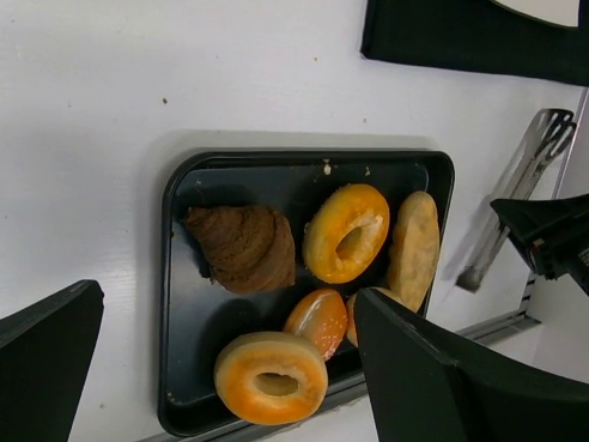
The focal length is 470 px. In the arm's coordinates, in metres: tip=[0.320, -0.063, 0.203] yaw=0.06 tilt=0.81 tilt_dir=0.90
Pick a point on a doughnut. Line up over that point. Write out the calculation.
Doughnut: at (272, 380)
Spot straight below the gripper: (63, 191)
Offset right in the picture ~ 0.146 m
Offset up in the picture ~ -0.174 m
Picture right, in the arm's axes = (cos(yaw), sin(yaw)) = (cos(0.06), sin(0.06)) = (0.998, 0.060)
Picture up, in the arm's axes = (-sin(yaw), cos(yaw)) = (-0.060, 0.998)
Move = offset right * picture right + offset up * picture up = 0.146 * (0.998, 0.060) + (-0.174) * (-0.060, 0.998) = (0.156, -0.165) m
Target = tip + move = (0.320, -0.063) + (0.156, -0.165) = (0.476, -0.228) m
Distance to move = sqrt(0.156**2 + (-0.165)**2) = 0.227 m
Already lined up (within 0.02 m)? 0.227 >= 0.02, so no
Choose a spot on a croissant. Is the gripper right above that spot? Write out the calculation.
Croissant: at (248, 243)
Spot straight below the gripper: (63, 191)
Offset right in the picture ~ 0.121 m
Offset up in the picture ~ -0.048 m
Picture right, in the arm's axes = (cos(yaw), sin(yaw)) = (cos(0.06), sin(0.06)) = (0.998, 0.060)
Picture up, in the arm's axes = (-sin(yaw), cos(yaw)) = (-0.060, 0.998)
Move = offset right * picture right + offset up * picture up = 0.121 * (0.998, 0.060) + (-0.048) * (-0.060, 0.998) = (0.124, -0.041) m
Target = tip + move = (0.320, -0.063) + (0.124, -0.041) = (0.444, -0.104) m
Distance to move = sqrt(0.124**2 + (-0.041)**2) = 0.131 m
Lined up (within 0.02 m)? 0.131 >= 0.02, so no
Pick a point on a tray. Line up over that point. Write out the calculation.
Tray: at (202, 315)
Spot straight below the gripper: (63, 191)
Offset right in the picture ~ 0.102 m
Offset up in the picture ~ -0.117 m
Picture right, in the arm's axes = (cos(yaw), sin(yaw)) = (cos(0.06), sin(0.06)) = (0.998, 0.060)
Picture up, in the arm's axes = (-sin(yaw), cos(yaw)) = (-0.060, 0.998)
Move = offset right * picture right + offset up * picture up = 0.102 * (0.998, 0.060) + (-0.117) * (-0.060, 0.998) = (0.109, -0.111) m
Target = tip + move = (0.320, -0.063) + (0.109, -0.111) = (0.429, -0.174) m
Distance to move = sqrt(0.109**2 + (-0.111)**2) = 0.156 m
Already lined up (within 0.02 m)? 0.156 >= 0.02, so no
